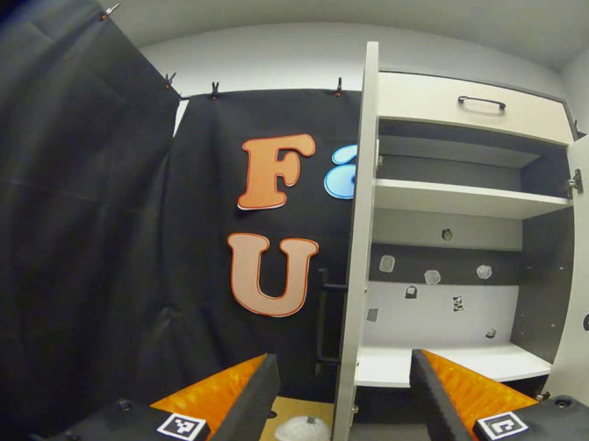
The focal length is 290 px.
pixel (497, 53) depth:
133 centimeters
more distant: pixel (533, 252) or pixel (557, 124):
pixel (533, 252)
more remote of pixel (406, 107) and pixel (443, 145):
pixel (443, 145)
